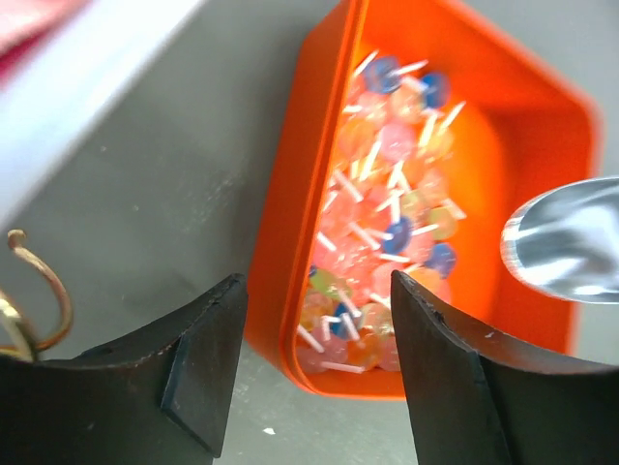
| the orange tray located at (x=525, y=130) from gripper fingertips (metres) | 0.22 |
| the shiny metal scoop side-to-side offset from the fingertips (metres) | right: 0.10 |
| the shiny metal scoop depth from viewpoint (metres) | 0.16 |
